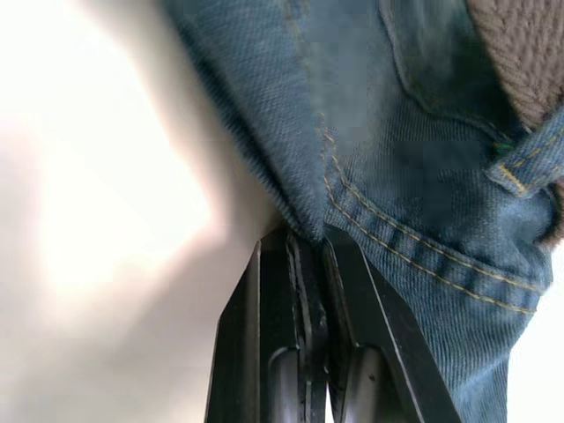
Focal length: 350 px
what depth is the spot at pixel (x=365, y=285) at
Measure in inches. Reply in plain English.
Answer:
Seen from the camera, the spot at pixel (x=365, y=285) lies at a depth of 2.6 inches.
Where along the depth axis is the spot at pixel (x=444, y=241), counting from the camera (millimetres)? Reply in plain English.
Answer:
The spot at pixel (x=444, y=241) has a depth from the camera of 98 millimetres.
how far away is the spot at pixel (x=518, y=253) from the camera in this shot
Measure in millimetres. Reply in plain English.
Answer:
In camera coordinates, the spot at pixel (x=518, y=253) has a depth of 100 millimetres.
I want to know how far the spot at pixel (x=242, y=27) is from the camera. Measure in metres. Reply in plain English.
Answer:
The depth of the spot at pixel (x=242, y=27) is 0.066 metres.
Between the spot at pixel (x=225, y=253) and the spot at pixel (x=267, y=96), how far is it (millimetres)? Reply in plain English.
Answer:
The 3D distance between the spot at pixel (x=267, y=96) and the spot at pixel (x=225, y=253) comes to 41 millimetres.
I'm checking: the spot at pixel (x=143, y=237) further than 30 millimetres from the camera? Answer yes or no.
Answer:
Yes.
